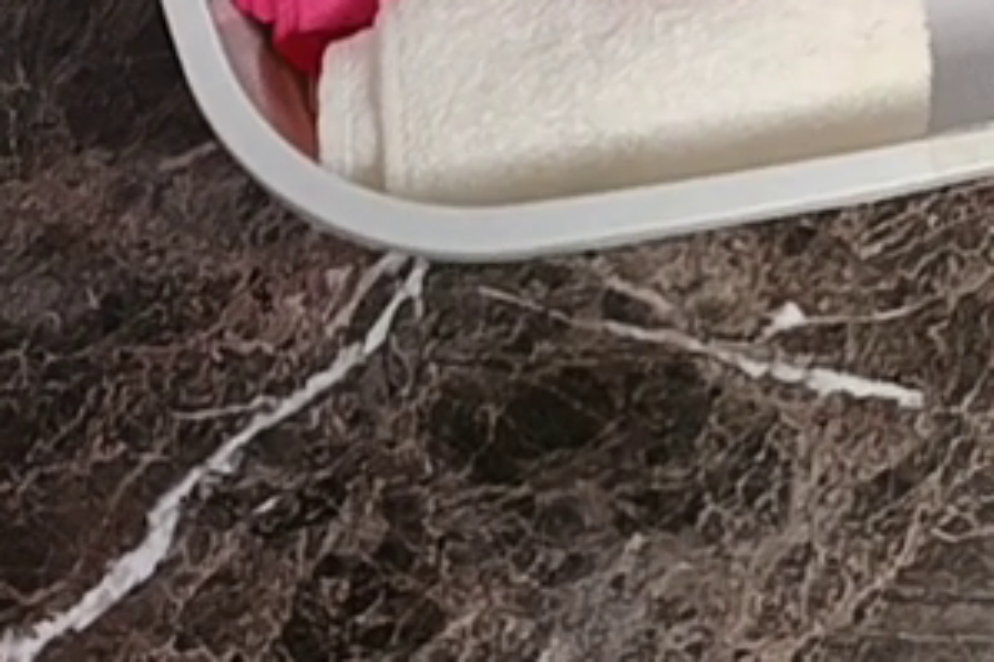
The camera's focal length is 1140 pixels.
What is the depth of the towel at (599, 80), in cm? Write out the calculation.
True size ≈ 13.4 cm
Edge pixels: (321, 100), (928, 58)
Size in pixels = √((928 − 321)² + (100 − 58)²) = 608 px
Depth = focal length × true size ÷ size in pixels = 1140 × 13.4 ÷ 608 = 25.1 cm
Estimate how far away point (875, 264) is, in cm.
30.1
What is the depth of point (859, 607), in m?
0.27
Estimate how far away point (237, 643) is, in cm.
24.6
